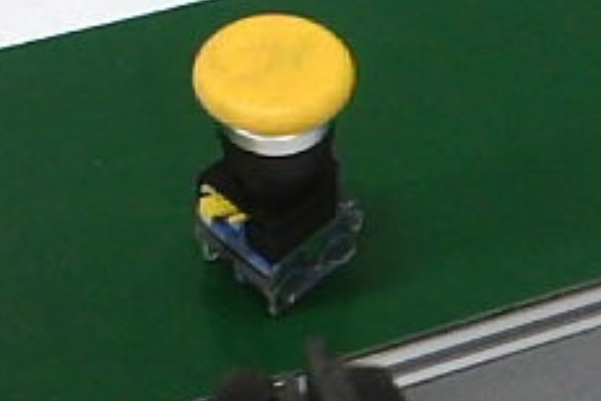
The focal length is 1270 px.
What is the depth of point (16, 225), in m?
0.364
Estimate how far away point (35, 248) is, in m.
0.358
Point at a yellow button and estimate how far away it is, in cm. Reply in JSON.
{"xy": [274, 74], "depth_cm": 28.9}
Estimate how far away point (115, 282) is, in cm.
34.9
